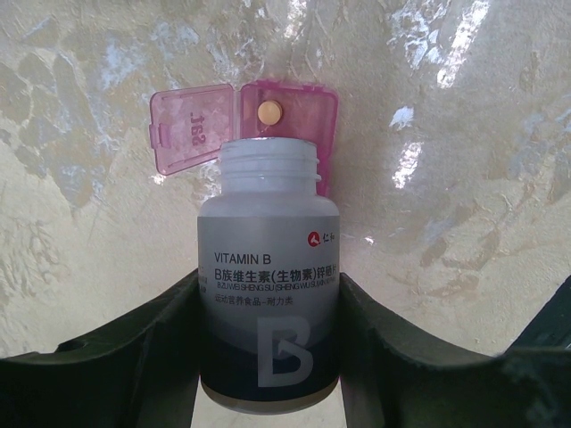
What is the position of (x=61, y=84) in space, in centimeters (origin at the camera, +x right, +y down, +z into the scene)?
(-11.2, -6.5, 16.8)

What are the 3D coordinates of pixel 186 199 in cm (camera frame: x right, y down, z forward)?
(-5.6, -0.9, 18.8)

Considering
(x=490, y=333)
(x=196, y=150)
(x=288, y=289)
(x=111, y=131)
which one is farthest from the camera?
(x=490, y=333)

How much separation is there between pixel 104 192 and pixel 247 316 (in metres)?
0.138

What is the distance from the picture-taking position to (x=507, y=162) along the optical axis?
151 mm

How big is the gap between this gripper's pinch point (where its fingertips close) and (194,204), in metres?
0.068

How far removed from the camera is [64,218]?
210 mm

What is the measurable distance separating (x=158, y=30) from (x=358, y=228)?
0.130m

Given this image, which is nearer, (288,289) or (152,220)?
(288,289)

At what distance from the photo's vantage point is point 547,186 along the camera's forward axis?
15.4cm

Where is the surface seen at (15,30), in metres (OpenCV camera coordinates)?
(-0.127, -0.086, 0.159)

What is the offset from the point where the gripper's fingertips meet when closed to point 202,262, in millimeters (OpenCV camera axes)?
(-20, -10, -37)

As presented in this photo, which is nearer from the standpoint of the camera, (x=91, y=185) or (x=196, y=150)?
(x=196, y=150)

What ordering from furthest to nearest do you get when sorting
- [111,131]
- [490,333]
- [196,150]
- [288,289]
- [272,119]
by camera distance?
[490,333] → [111,131] → [272,119] → [196,150] → [288,289]

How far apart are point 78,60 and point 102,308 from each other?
16.4 cm

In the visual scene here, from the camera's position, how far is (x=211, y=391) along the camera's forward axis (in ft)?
0.251

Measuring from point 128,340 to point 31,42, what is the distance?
0.164 meters

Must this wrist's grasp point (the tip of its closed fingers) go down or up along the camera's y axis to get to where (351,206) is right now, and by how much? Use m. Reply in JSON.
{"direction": "up", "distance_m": 0.030}

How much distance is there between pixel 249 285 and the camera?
10.2 centimetres

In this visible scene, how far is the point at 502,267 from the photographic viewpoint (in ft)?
0.578

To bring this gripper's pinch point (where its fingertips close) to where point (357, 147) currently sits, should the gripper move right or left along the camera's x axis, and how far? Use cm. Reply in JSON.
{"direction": "right", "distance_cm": 3.8}

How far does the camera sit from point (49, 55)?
0.162 m

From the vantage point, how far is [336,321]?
8.7 centimetres

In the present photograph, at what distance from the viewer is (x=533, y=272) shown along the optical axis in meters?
0.175

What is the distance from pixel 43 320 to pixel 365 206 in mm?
256

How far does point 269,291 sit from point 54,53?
15.5 cm
